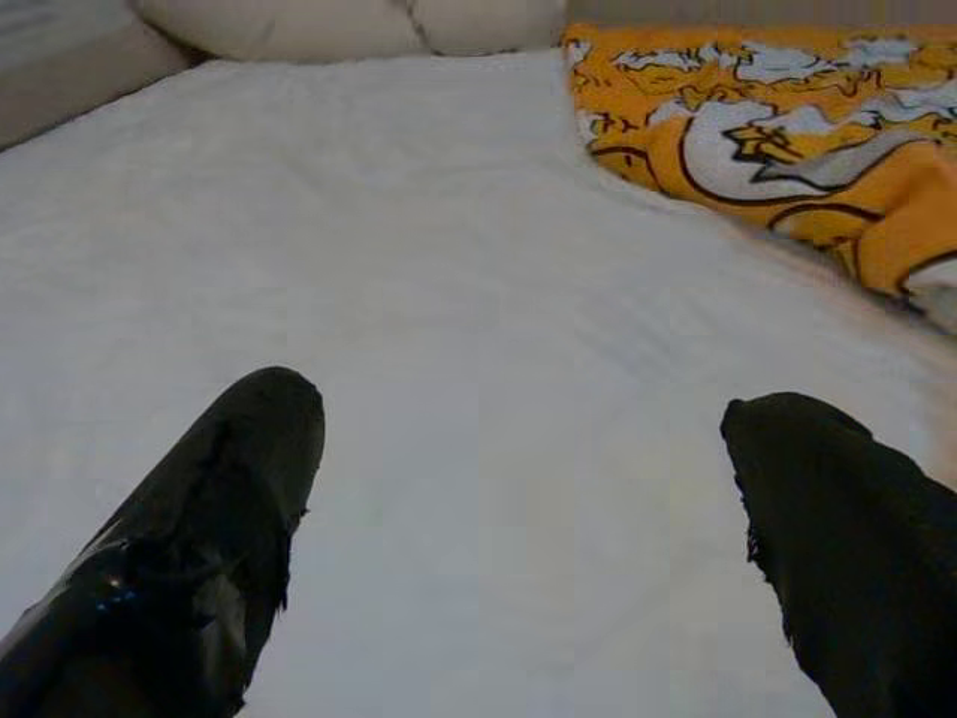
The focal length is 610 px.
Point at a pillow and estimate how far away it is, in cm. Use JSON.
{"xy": [296, 30], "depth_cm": 103.0}
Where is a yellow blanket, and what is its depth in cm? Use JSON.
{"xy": [823, 120], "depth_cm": 64.4}
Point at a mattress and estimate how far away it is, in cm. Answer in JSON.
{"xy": [527, 332], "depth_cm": 40.0}
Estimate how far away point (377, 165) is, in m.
0.659
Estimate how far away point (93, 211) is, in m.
0.596
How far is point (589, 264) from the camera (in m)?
0.467
